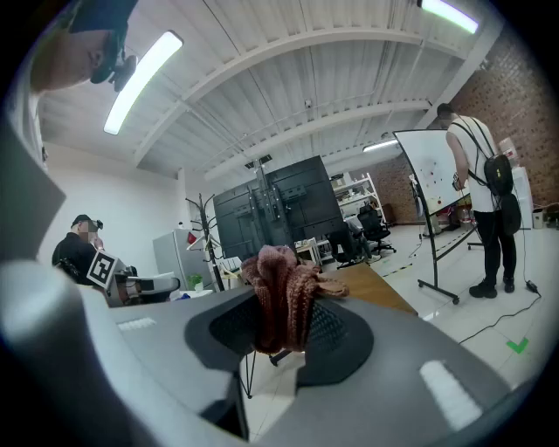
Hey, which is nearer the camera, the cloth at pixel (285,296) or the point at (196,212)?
Going with the cloth at pixel (285,296).

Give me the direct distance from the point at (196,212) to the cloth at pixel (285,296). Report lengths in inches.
Just about 110.3 in.

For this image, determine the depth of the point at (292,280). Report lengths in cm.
It's roughly 8.9 cm from the lens.

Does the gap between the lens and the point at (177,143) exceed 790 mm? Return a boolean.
True

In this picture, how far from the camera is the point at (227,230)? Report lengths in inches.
About 51.1 in.

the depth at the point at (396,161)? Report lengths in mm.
3246 mm from the camera.

